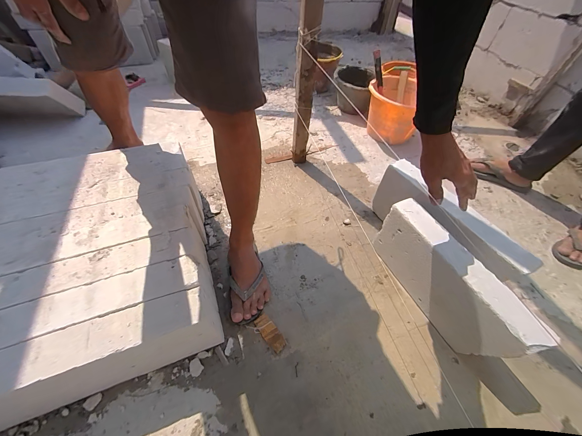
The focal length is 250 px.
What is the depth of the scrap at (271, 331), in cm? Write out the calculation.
Opposite edges: (258, 317), (282, 350)
True span ≈ 10.4 cm
Span in pixels = sqrt((282 - 258)^2 + (350 - 317)^2) = 41 px
Distance from the camera = focal length * true span / span in pixels = 250 * 10.4 / 41 = 63.4 cm
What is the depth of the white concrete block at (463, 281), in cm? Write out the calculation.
Opposite edges: (391, 206), (538, 352)
True span ≈ 52.9 cm
Span in pixels = sqrt((538 - 391)^2 + (352 - 206)^2) = 207 px
Distance from the camera = focal length * true span / span in pixels = 250 * 52.9 / 207 = 63.9 cm
